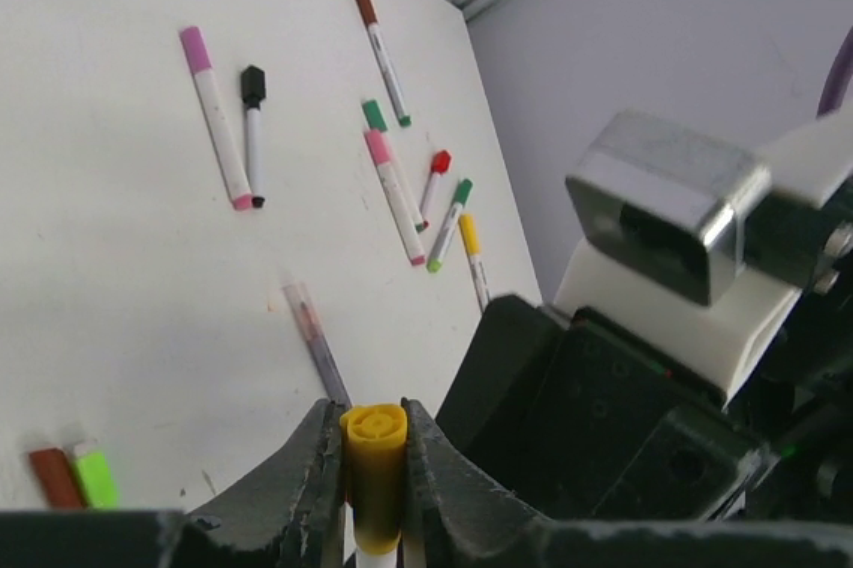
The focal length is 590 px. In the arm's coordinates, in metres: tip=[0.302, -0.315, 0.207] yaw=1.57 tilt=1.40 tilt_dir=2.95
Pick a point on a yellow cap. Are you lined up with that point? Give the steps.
Yellow cap: at (376, 429)
Spot straight below the gripper: (74, 493)
Error right in the image ~ -0.022 m, after correcting for the viewing angle (in raw pixels, the point is right of the landing spot)
Error up in the image ~ -0.013 m, after correcting for the viewing angle (in raw pixels, the point is above the landing spot)
Image right, in the arm's axes = (cos(yaw), sin(yaw)) = (cos(1.57), sin(1.57)) = (0.001, 1.000)
Image up, in the arm's axes = (-sin(yaw), cos(yaw)) = (-1.000, 0.001)
Move = error right * image right + error up * image up = -0.022 * (0.001, 1.000) + (-0.013) * (-1.000, 0.001) = (0.013, -0.022) m
Target = tip + move = (0.302, -0.315) + (0.013, -0.022) = (0.315, -0.337) m
Distance to move = sqrt(0.013**2 + (-0.022)**2) = 0.026 m
Lined up (within 0.02 m)? 0.026 >= 0.02, so no
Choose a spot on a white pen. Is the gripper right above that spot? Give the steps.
White pen: at (232, 168)
Spot straight below the gripper: (74, 493)
Error right in the image ~ 0.049 m
Error up in the image ~ 0.211 m
Image right, in the arm's axes = (cos(yaw), sin(yaw)) = (cos(1.57), sin(1.57)) = (0.001, 1.000)
Image up, in the arm's axes = (-sin(yaw), cos(yaw)) = (-1.000, 0.001)
Move = error right * image right + error up * image up = 0.049 * (0.001, 1.000) + 0.211 * (-1.000, 0.001) = (-0.211, 0.049) m
Target = tip + move = (0.302, -0.315) + (-0.211, 0.049) = (0.091, -0.266) m
Distance to move = sqrt((-0.211)**2 + 0.049**2) = 0.217 m
Lined up (within 0.02 m)? 0.217 >= 0.02, so no
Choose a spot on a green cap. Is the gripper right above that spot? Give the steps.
Green cap: at (376, 120)
Spot straight below the gripper: (74, 493)
Error right in the image ~ 0.176 m
Error up in the image ~ 0.346 m
Image right, in the arm's axes = (cos(yaw), sin(yaw)) = (cos(1.57), sin(1.57)) = (0.001, 1.000)
Image up, in the arm's axes = (-sin(yaw), cos(yaw)) = (-1.000, 0.001)
Move = error right * image right + error up * image up = 0.176 * (0.001, 1.000) + 0.346 * (-1.000, 0.001) = (-0.346, 0.176) m
Target = tip + move = (0.302, -0.315) + (-0.346, 0.176) = (-0.044, -0.139) m
Distance to move = sqrt((-0.346)**2 + 0.176**2) = 0.388 m
Lined up (within 0.02 m)? 0.388 >= 0.02, so no
